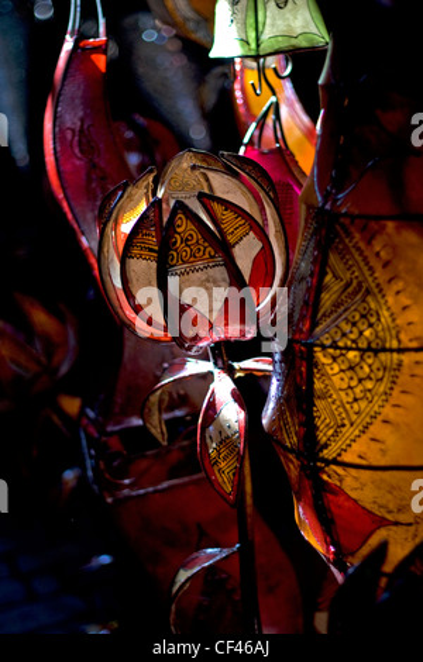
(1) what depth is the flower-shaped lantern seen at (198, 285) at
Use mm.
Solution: Depth: 1033 mm.
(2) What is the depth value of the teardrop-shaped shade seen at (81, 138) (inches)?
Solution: Around 58.6 in.
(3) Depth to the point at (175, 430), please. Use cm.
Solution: The depth is 160.3 cm.
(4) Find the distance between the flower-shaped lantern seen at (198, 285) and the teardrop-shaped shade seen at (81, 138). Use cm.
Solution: It comes to 52.8 cm.
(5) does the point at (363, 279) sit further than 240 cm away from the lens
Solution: Nope.
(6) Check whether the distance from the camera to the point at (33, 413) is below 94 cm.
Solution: Nope.
